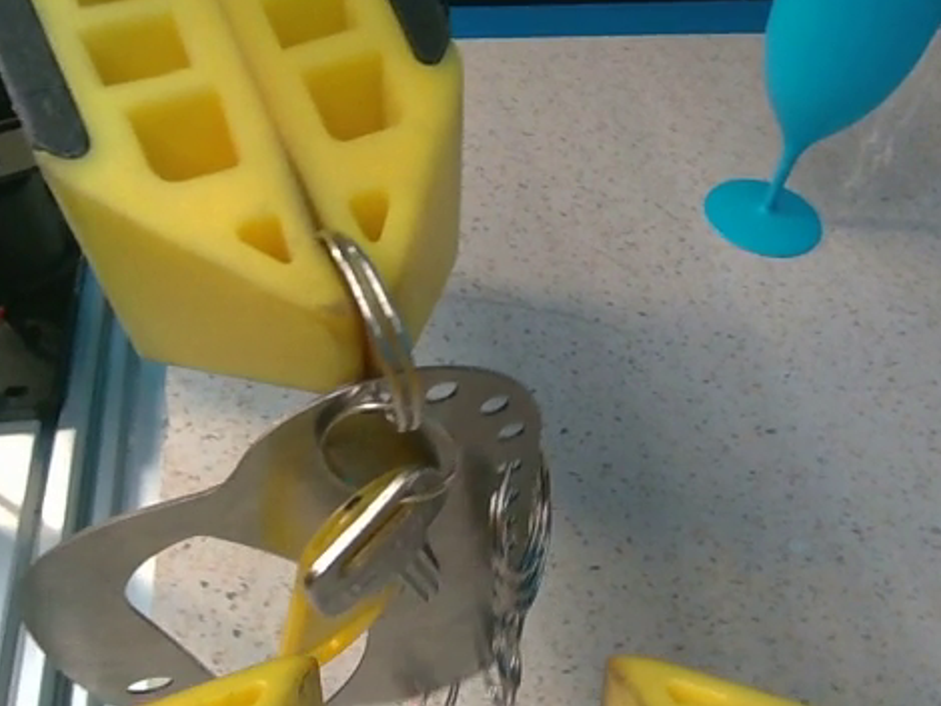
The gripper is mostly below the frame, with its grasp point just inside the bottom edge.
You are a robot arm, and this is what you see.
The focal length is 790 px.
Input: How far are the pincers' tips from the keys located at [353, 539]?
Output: approx. 2.3 cm
